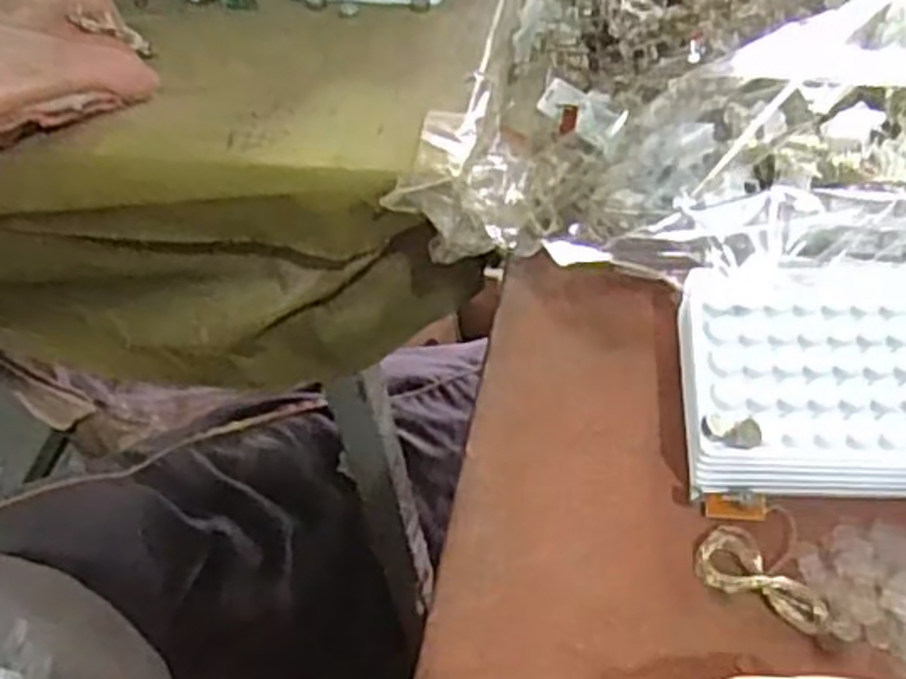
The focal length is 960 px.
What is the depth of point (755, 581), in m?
0.337
